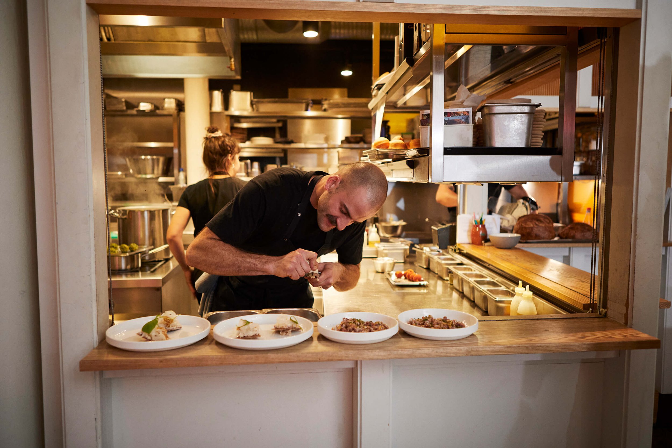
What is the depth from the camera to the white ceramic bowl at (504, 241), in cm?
382.6
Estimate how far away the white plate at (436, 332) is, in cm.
168.3
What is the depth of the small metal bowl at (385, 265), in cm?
344.3
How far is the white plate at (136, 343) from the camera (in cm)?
169.2
